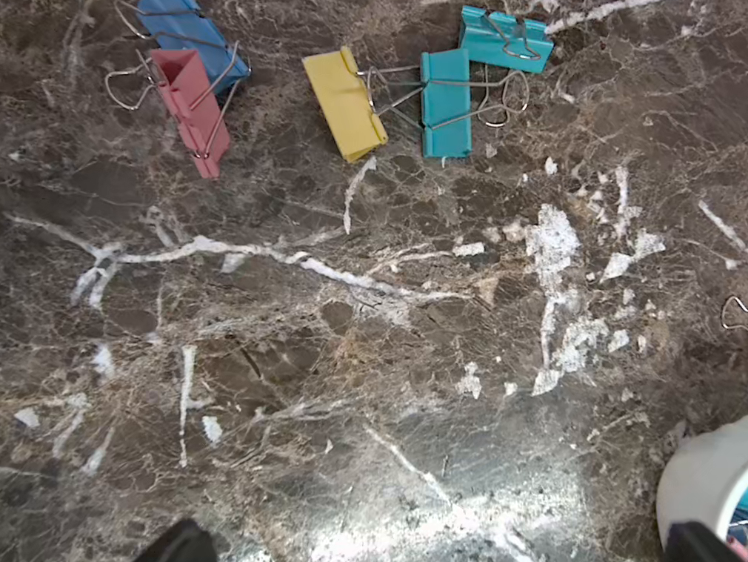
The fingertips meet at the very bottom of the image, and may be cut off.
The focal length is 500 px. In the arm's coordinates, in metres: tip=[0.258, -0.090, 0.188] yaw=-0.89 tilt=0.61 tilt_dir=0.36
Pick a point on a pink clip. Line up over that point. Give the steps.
Pink clip: at (184, 88)
Where the gripper would land: (368, 401)
Gap right in the picture ≈ -0.084 m
Gap up in the picture ≈ 0.133 m
Picture right, in the arm's axes = (cos(yaw), sin(yaw)) = (cos(-0.89), sin(-0.89)) = (0.629, -0.777)
Picture up, in the arm's axes = (-sin(yaw), cos(yaw)) = (0.777, 0.629)
Move = gap right * picture right + gap up * picture up = -0.084 * (0.629, -0.777) + 0.133 * (0.777, 0.629) = (0.051, 0.149) m
New position = tip + move = (0.258, -0.090) + (0.051, 0.149) = (0.309, 0.059) m
Length of the move = sqrt(0.051^2 + 0.149^2) = 0.157 m
Lined up before the move (within 0.02 m)? 0.157 >= 0.02, so no
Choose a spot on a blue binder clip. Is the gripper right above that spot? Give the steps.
Blue binder clip: at (506, 41)
Where the gripper would land: (368, 401)
Gap right in the picture ≈ 0.072 m
Gap up in the picture ≈ 0.183 m
Picture right, in the arm's axes = (cos(yaw), sin(yaw)) = (cos(-0.89), sin(-0.89)) = (0.629, -0.777)
Picture up, in the arm's axes = (-sin(yaw), cos(yaw)) = (0.777, 0.629)
Move = gap right * picture right + gap up * picture up = 0.072 * (0.629, -0.777) + 0.183 * (0.777, 0.629) = (0.187, 0.059) m
New position = tip + move = (0.258, -0.090) + (0.187, 0.059) = (0.445, -0.031) m
Length of the move = sqrt(0.187^2 + 0.059^2) = 0.196 m
Lined up (within 0.02 m)? 0.196 >= 0.02, so no
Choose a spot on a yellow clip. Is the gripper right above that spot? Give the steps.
Yellow clip: at (343, 94)
Where the gripper would land: (368, 401)
Gap right in the picture ≈ -0.016 m
Gap up in the picture ≈ 0.148 m
Picture right, in the arm's axes = (cos(yaw), sin(yaw)) = (cos(-0.89), sin(-0.89)) = (0.629, -0.777)
Picture up, in the arm's axes = (-sin(yaw), cos(yaw)) = (0.777, 0.629)
Move = gap right * picture right + gap up * picture up = -0.016 * (0.629, -0.777) + 0.148 * (0.777, 0.629) = (0.105, 0.106) m
New position = tip + move = (0.258, -0.090) + (0.105, 0.106) = (0.363, 0.016) m
Length of the move = sqrt(0.105^2 + 0.106^2) = 0.149 m
Lined up (within 0.02 m)? 0.149 >= 0.02, so no
